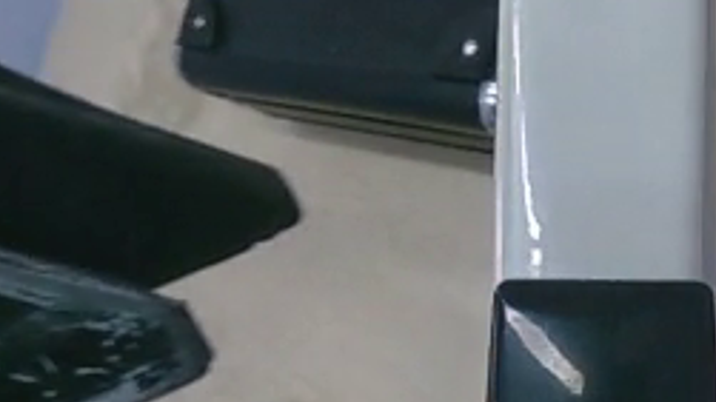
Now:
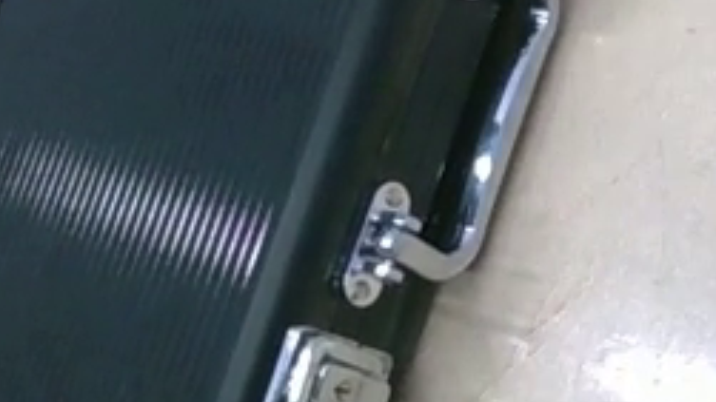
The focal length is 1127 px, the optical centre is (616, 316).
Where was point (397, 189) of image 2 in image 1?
out of view
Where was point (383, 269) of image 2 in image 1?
out of view
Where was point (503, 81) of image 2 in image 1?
out of view
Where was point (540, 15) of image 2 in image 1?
out of view
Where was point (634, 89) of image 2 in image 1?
out of view
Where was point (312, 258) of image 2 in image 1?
out of view
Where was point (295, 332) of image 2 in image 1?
out of view
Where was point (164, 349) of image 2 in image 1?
out of view
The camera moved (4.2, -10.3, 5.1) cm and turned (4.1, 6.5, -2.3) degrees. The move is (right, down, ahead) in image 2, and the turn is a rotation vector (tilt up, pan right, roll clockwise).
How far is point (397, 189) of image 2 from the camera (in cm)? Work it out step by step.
Same point in image 1: out of view, so can't triangulate
Estimated depth ≈ 31.8 cm
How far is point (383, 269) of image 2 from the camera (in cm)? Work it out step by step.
Same point in image 1: out of view, so can't triangulate
Estimated depth ≈ 30.8 cm
